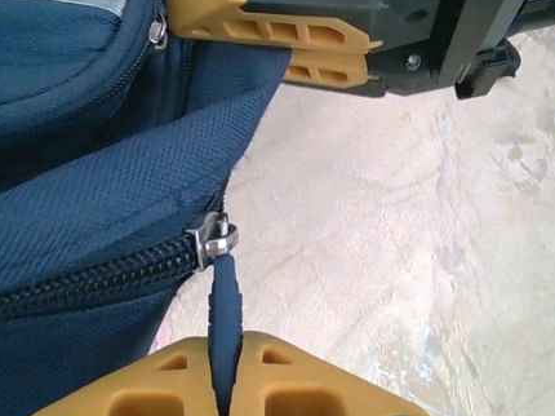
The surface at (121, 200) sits 94 mm from the camera.
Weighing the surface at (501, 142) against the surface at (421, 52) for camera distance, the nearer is the surface at (421, 52).
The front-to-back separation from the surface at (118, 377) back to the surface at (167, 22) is 73 mm.
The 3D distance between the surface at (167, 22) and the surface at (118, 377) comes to 110 mm.
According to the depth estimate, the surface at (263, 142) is 274 mm from the camera.
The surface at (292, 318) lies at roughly 245 mm from the camera.
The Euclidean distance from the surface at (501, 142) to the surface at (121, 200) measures 344 mm.
